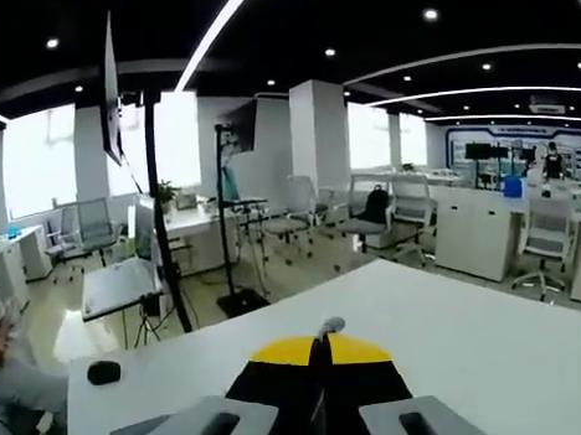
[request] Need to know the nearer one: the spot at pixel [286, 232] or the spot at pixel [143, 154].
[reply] spot at pixel [286, 232]
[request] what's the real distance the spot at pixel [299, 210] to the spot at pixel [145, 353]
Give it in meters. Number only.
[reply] 3.01
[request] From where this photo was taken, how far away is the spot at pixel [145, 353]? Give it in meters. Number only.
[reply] 0.54
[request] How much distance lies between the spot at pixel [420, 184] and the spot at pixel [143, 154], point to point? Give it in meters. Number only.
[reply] 4.31
